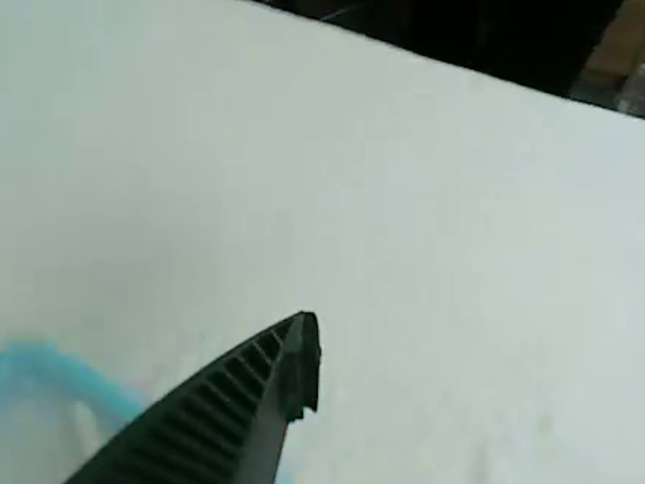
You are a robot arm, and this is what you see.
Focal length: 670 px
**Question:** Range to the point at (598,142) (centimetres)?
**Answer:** Looks like 44.3 centimetres.

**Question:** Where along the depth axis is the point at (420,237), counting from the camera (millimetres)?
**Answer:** About 418 millimetres.

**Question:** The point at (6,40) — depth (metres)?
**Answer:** Estimated at 0.488 metres.

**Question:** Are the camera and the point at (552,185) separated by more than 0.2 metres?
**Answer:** Yes.

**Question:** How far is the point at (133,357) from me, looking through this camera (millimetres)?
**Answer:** I'd say 390 millimetres.

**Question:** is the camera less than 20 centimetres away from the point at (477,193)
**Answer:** No.

